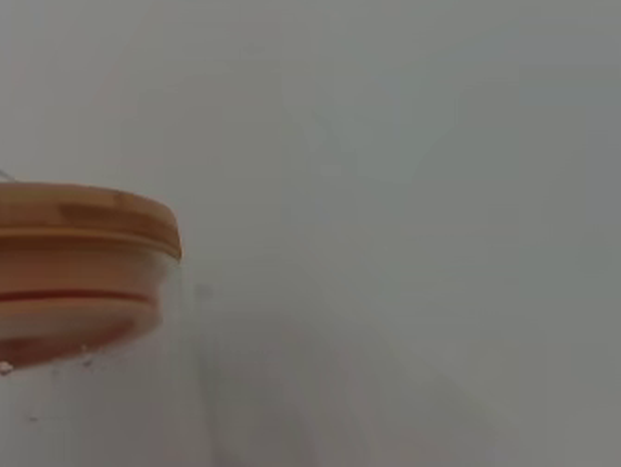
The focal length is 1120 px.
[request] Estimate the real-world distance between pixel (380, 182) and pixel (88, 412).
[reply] ~5.8 inches.
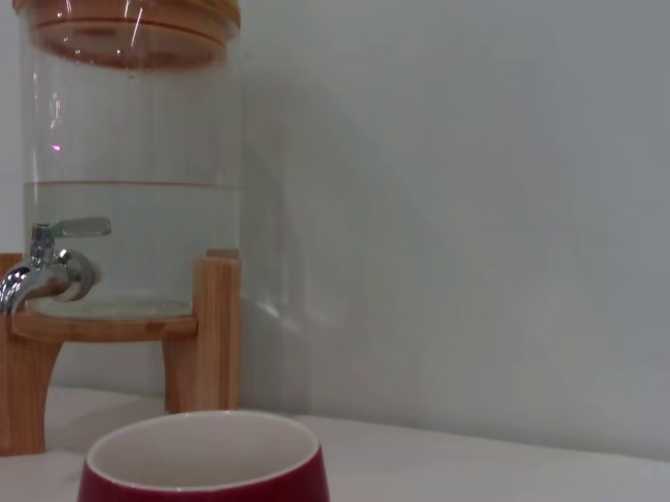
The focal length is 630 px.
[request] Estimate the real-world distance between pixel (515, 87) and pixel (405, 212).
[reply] ~4.9 inches.
